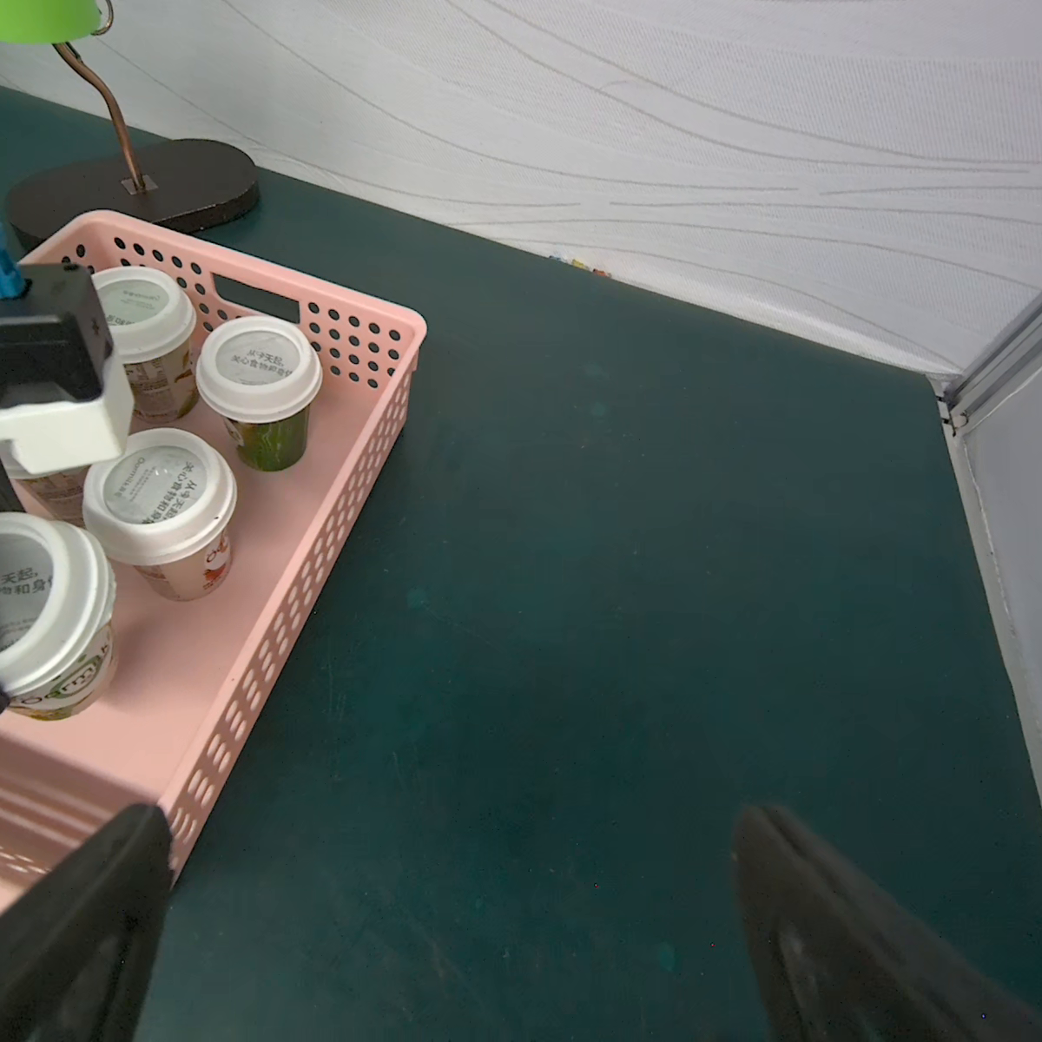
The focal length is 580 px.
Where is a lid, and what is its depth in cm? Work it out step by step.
Pixel: (259, 366)
Edge pixels: (196, 369), (320, 369)
Size in the image = 320 − 196 = 124 px
Real size ≈ 7.2 cm
Distance = focal length × real size ÷ size in the image = 580 × 7.2 ÷ 124 = 33.7 cm
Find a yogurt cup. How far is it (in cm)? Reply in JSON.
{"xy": [148, 306], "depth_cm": 37.1}
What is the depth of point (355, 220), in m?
0.597
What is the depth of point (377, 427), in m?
0.348
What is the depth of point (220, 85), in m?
0.597
